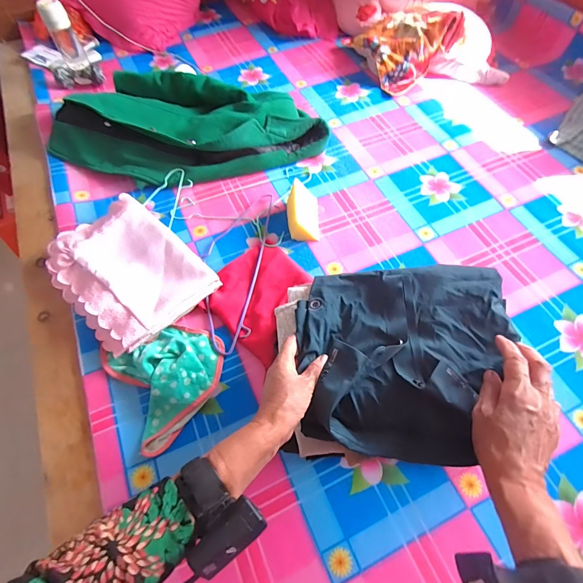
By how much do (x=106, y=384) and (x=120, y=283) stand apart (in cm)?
19.8

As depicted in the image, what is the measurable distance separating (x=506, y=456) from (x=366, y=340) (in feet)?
0.627

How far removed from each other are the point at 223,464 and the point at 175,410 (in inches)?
12.30

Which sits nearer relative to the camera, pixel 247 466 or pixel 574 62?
pixel 247 466

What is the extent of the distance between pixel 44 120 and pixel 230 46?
689 millimetres

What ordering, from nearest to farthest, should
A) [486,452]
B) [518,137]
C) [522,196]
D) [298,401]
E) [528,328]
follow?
1. [486,452]
2. [298,401]
3. [528,328]
4. [522,196]
5. [518,137]

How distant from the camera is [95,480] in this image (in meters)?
0.566

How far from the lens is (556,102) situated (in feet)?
3.370

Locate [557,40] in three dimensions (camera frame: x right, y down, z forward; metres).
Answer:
(0.933, -0.882, 1.194)

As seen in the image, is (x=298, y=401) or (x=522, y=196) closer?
(x=298, y=401)

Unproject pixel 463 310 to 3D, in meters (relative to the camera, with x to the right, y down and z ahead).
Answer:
(0.226, 0.025, 0.447)

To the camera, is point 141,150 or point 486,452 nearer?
point 486,452

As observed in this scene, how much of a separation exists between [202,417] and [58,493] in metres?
0.250

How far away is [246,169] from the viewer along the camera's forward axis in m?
0.920

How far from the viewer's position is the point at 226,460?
342 millimetres

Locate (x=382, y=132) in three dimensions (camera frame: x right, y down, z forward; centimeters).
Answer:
(27.0, -47.0, 100.5)

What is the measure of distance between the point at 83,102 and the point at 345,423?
3.361ft

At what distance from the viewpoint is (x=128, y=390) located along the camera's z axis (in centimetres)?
63.6

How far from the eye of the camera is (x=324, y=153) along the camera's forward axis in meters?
0.956

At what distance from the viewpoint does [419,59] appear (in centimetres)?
108.6

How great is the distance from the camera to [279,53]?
1201 millimetres

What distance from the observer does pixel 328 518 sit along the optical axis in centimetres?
55.1

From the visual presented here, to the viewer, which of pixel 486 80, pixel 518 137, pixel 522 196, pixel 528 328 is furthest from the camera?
pixel 486 80
